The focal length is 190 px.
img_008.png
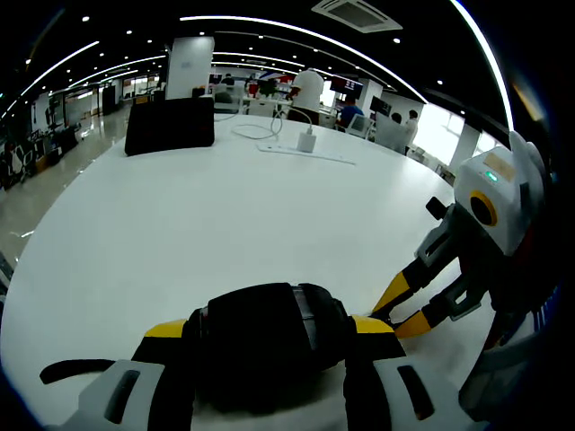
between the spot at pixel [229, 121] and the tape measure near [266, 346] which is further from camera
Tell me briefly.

Farther: the spot at pixel [229, 121]

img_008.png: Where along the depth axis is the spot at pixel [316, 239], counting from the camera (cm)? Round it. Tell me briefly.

Roughly 23 cm.

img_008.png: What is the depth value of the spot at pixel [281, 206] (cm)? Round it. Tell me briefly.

Depth: 27 cm.

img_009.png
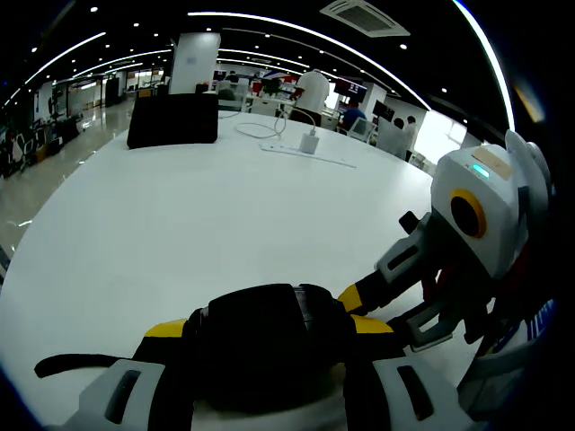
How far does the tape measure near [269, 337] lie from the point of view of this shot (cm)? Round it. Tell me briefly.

It's roughly 6 cm from the lens.

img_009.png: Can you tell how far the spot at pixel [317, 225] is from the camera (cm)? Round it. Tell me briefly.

Roughly 26 cm from the viewpoint.

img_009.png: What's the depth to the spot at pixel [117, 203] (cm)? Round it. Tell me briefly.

Approximately 20 cm.

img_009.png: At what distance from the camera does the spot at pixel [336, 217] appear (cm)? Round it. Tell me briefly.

Around 29 cm.

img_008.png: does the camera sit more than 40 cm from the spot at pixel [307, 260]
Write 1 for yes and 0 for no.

0

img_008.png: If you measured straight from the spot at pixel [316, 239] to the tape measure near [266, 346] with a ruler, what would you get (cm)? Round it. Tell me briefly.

About 18 cm.

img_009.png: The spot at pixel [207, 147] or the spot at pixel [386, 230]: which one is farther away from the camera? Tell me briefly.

The spot at pixel [207, 147].

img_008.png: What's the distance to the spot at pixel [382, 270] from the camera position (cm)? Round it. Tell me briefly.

It's 21 cm away.

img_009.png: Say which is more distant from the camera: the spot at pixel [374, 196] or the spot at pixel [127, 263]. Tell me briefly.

The spot at pixel [374, 196] is more distant.

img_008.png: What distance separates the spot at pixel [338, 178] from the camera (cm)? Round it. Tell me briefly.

40 cm or so.

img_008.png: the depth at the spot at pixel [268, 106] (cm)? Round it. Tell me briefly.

Somewhere near 287 cm.

